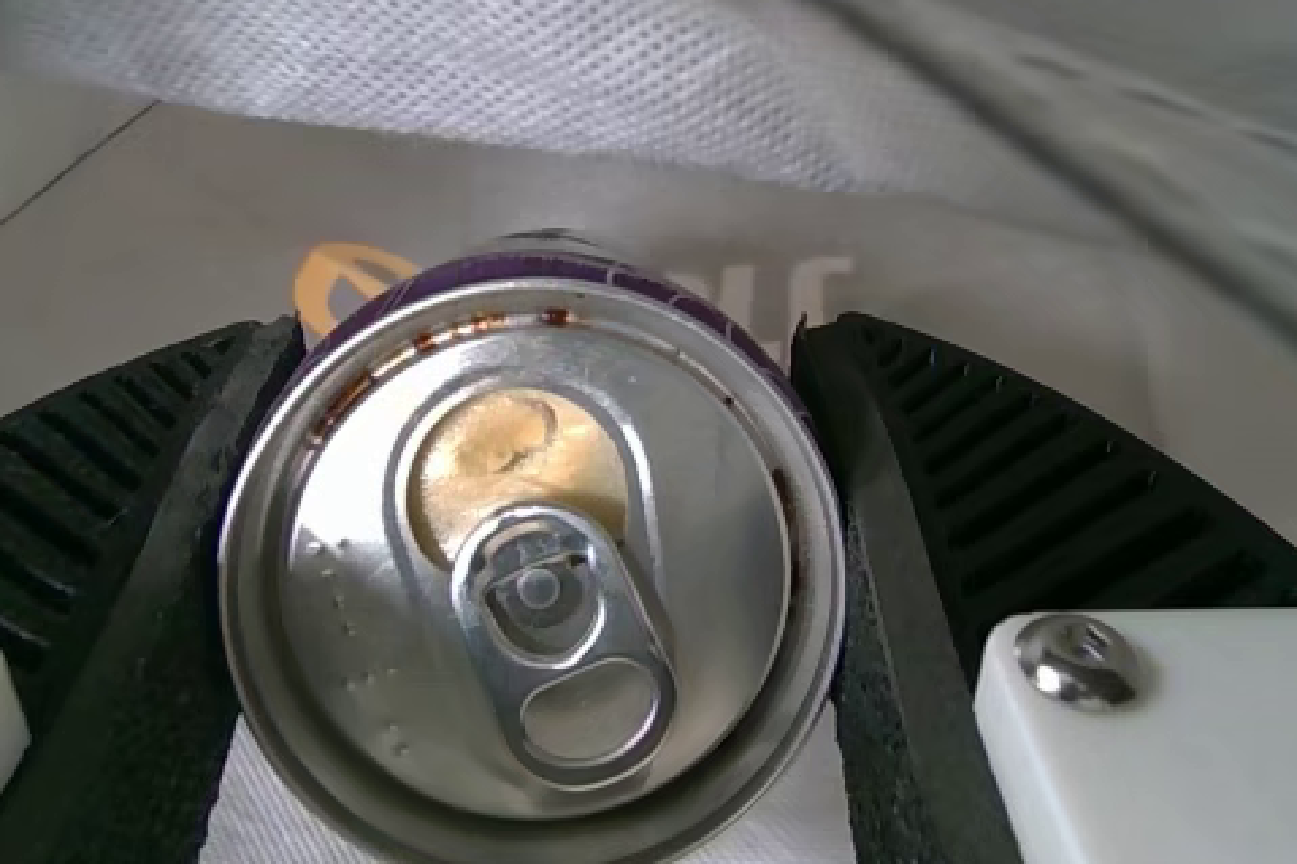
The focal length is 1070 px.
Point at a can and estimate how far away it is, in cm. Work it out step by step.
Location: (534, 551)
Opposite edges: (395, 860), (679, 291)
Span in the image = √((679 - 395)² + (860 - 291)²) = 636 px
Physical span ≈ 5.5 cm
Depth = focal length × physical span / span in the image = 1070 × 5.5 / 636 = 9.3 cm
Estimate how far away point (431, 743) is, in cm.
9.3
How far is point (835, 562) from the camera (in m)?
0.10
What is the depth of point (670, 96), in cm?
9.7
